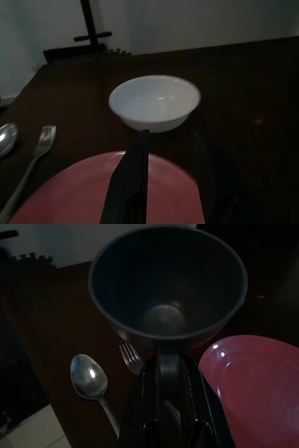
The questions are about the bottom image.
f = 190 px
Input: How far away from the viewer does the spoon at (90, 381) sit? [m] Use a full sentence.
Output: The camera depth at the spoon at (90, 381) is 0.277 m.
Input: How far away from the viewer does point (279, 414) sit? [m] Use a full sentence.
Output: The camera depth at point (279, 414) is 0.254 m.
Input: How far away from the viewer does point (173, 341) sit? [m] Use a full sentence.
Output: The camera depth at point (173, 341) is 0.085 m.
Input: How far away from the viewer does point (158, 371) sit? [m] Use a full sentence.
Output: The camera depth at point (158, 371) is 0.093 m.
Input: How far away from the viewer does point (280, 435) sit? [m] Use a full sentence.
Output: The camera depth at point (280, 435) is 0.236 m.
Input: How far away from the viewer does point (145, 401) sit? [m] Use a full sentence.
Output: The camera depth at point (145, 401) is 0.073 m.
Input: Distance from the spoon at (90, 381) to point (30, 327)? [m] Use a full sentence.
Output: The actual distance between point (30, 327) and the spoon at (90, 381) is close to 0.195 m.
Input: Is point (49, 399) farther from the camera than point (30, 327), or is it the other way around? Use a full sentence.
Output: Between point (49, 399) and point (30, 327), the one lying at greater depth is point (30, 327).
